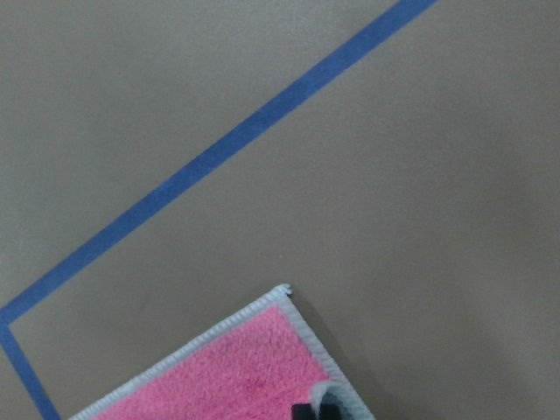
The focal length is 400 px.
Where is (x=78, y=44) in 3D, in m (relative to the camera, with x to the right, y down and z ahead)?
(-0.105, -0.085, 0.209)

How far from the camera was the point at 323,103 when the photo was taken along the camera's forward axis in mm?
184

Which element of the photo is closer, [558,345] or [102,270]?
[558,345]

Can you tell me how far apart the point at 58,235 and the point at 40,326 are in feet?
0.168

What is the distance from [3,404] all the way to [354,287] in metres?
0.208

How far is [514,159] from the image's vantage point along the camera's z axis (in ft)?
0.550

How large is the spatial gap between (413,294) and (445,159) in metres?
0.060

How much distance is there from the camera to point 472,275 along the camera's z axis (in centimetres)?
17.2

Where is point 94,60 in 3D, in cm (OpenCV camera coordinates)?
(-9.5, -7.6, 20.7)

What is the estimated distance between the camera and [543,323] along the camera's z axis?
0.548 feet

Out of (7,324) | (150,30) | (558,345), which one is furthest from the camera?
(7,324)

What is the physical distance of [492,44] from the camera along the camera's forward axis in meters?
0.168

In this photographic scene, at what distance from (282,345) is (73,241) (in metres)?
0.122

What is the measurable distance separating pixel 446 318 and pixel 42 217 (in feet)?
0.684

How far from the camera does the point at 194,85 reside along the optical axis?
0.196 m

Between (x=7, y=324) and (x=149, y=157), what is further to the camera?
(x=7, y=324)

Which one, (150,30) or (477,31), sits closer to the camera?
(477,31)

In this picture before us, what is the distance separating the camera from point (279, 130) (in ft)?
0.617

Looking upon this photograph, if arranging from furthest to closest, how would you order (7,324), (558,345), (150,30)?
(7,324) > (150,30) > (558,345)

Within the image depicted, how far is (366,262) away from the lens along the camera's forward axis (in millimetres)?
182

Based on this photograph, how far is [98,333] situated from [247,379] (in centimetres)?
8.3

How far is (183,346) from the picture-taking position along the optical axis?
200 millimetres

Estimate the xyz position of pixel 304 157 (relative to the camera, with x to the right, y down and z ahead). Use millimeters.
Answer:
(11, -24, 186)
